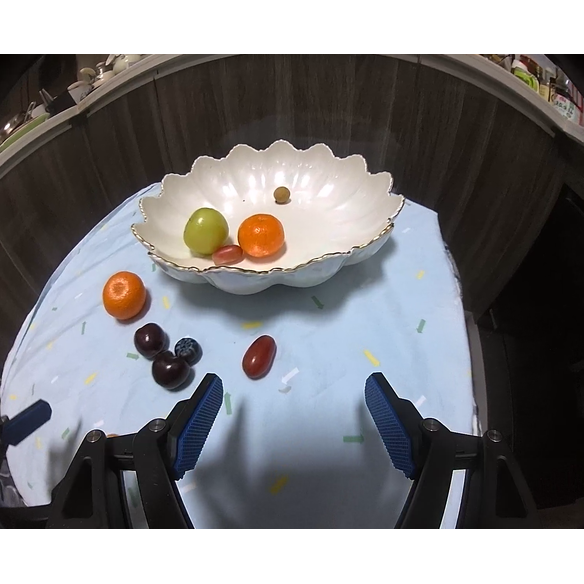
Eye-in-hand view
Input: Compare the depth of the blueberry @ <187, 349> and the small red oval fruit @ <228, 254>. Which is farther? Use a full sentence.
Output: Comparing the small red oval fruit @ <228, 254> and the blueberry @ <187, 349>, the more distant object is the small red oval fruit.
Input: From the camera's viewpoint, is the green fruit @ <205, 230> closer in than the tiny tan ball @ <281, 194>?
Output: Yep.
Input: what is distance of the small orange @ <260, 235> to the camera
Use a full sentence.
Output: From the viewpoint of this photo, the small orange @ <260, 235> is 0.22m away.
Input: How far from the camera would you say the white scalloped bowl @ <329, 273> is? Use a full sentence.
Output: The white scalloped bowl @ <329, 273> has a depth from the camera of 0.17m.
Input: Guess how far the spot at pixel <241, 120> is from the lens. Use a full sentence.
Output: The camera's distance to the spot at pixel <241, 120> comes out to 0.43m.
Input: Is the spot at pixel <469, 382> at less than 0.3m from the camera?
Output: Yep.
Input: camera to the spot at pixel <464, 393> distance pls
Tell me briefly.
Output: The depth of the spot at pixel <464, 393> is 0.14m.
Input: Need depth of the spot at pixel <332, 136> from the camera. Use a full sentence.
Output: From the lens, the spot at pixel <332, 136> is about 0.43m away.
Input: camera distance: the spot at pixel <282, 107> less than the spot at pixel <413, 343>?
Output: Nope.
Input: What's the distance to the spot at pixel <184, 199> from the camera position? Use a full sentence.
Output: By my estimate, the spot at pixel <184, 199> is 0.28m from the camera.
